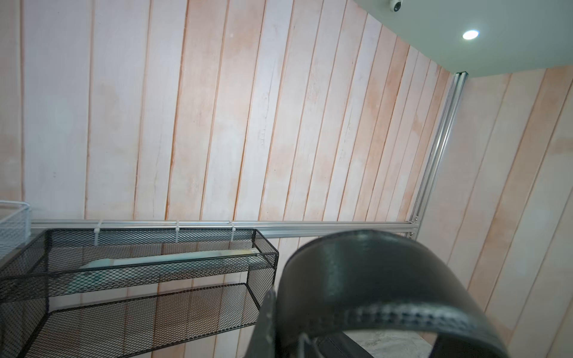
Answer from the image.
Of the two, point (53, 183) and point (227, 54), which one is farther back?
Answer:
point (227, 54)
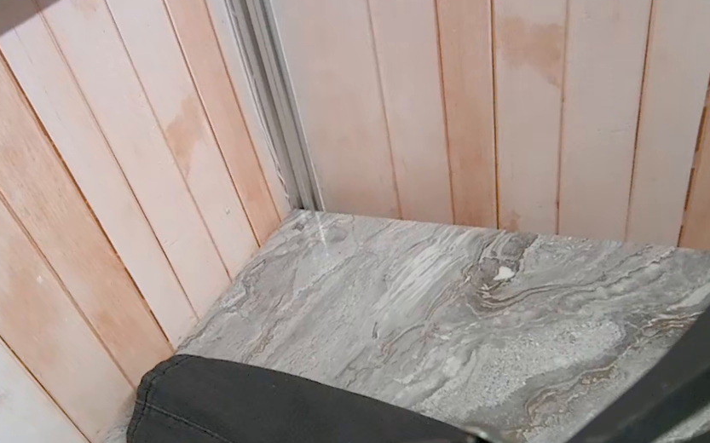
Of the two, point (324, 176) and point (496, 130), which one is farther back?
Answer:
point (324, 176)
